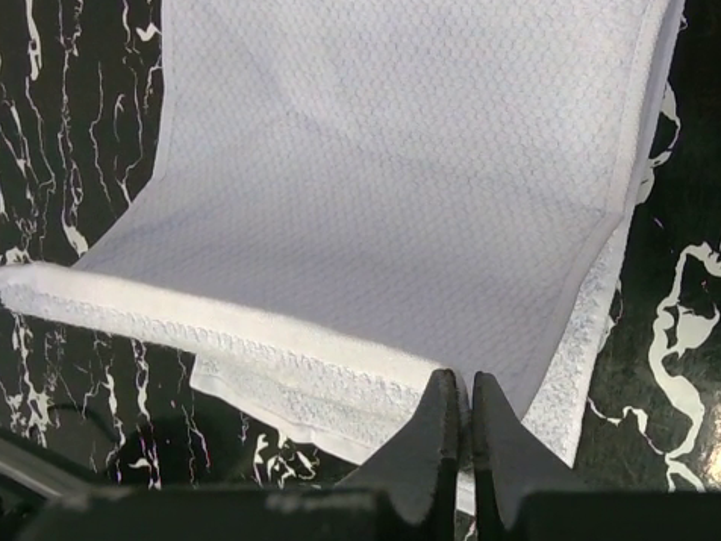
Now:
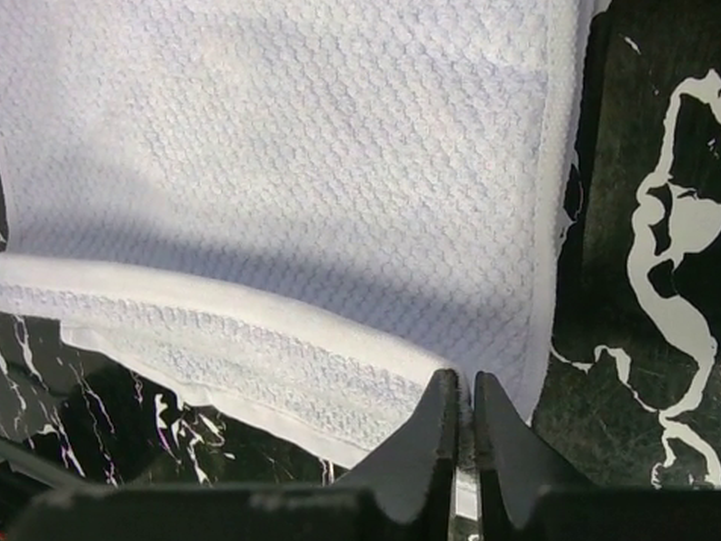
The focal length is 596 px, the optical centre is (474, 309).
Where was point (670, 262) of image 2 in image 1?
[676, 353]
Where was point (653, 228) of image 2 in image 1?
[666, 331]
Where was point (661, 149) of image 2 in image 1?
[673, 284]
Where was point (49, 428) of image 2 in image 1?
[142, 462]
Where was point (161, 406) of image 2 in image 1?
[262, 444]
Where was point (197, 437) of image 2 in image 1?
[290, 471]
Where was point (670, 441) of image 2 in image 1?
[672, 475]
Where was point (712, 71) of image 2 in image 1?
[705, 243]
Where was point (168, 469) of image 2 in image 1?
hidden
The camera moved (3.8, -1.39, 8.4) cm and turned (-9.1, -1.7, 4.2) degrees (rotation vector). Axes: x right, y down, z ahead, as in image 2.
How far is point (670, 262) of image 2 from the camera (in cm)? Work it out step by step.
Same point in image 1: (676, 353)
Lens distortion: small
With the camera's turn undone = (676, 353) rotated by (9.1, 1.7, -4.2) degrees = (696, 242)
Parallax in x = 696 - 670 = 26 px
Pixels from centre = 696 - 474 = 222 px
Depth = (focal length × move right - pixels from centre × move ahead) / parallax = (596 × 3.8 - 222 × 8.4) / 26 = (2264.8 - 1864.8) / 26 = 400 / 26 = 15.4 cm
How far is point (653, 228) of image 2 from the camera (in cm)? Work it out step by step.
Same point in image 1: (666, 331)
Lens distortion: small
With the camera's turn undone = (666, 331) rotated by (9.1, 1.7, -4.2) degrees = (685, 221)
Parallax in x = 685 - 653 = 32 px
Pixels from centre = 685 - 474 = 211 px
Depth = (focal length × move right - pixels from centre × move ahead) / parallax = (596 × 3.8 - 211 × 8.4) / 32 = (2264.8 - 1772.4) / 32 = 492.4 / 32 = 15.4 cm
